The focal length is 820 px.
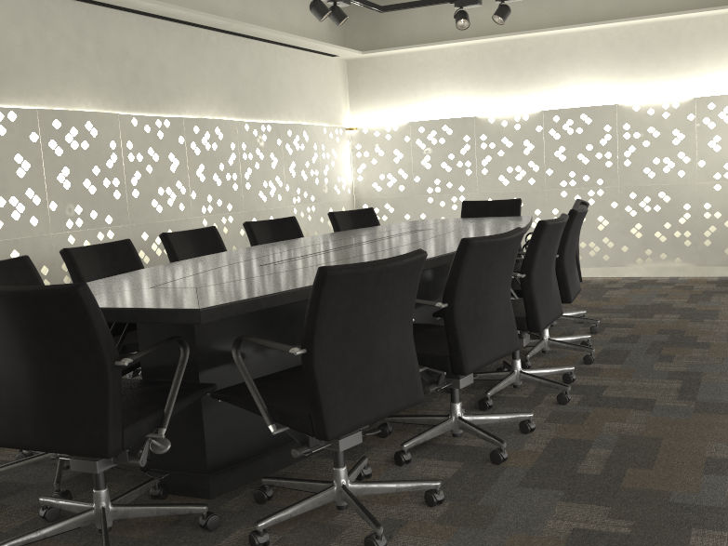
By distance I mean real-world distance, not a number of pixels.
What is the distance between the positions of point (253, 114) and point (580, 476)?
14.5 feet

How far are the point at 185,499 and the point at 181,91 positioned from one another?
11.6 feet

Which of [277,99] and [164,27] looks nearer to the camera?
[164,27]

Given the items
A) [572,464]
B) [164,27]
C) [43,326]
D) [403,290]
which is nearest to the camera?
[43,326]

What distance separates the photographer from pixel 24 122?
14.1ft

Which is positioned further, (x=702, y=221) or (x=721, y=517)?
(x=702, y=221)

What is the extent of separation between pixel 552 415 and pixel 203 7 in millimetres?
3926

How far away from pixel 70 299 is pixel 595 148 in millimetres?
5378

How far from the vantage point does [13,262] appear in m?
2.96

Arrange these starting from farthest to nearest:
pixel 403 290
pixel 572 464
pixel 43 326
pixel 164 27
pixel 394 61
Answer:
pixel 394 61, pixel 164 27, pixel 572 464, pixel 403 290, pixel 43 326

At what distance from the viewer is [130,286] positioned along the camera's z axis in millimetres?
2730

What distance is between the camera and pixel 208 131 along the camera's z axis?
564 cm

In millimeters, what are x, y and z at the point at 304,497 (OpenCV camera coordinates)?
(-182, 689, 2539)

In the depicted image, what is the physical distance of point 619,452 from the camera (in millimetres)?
2720

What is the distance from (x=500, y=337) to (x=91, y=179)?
112 inches

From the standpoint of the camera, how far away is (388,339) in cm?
225

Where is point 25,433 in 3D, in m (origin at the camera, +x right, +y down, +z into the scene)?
(-0.88, 0.42, 2.18)

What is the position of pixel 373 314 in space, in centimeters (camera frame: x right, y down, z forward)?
(3, 11, 217)

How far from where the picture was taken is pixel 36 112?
4.36 metres

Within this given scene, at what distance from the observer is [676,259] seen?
658cm

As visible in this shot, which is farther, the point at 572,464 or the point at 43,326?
the point at 572,464

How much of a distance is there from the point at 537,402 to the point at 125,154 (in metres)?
2.92

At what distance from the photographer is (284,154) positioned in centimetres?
654
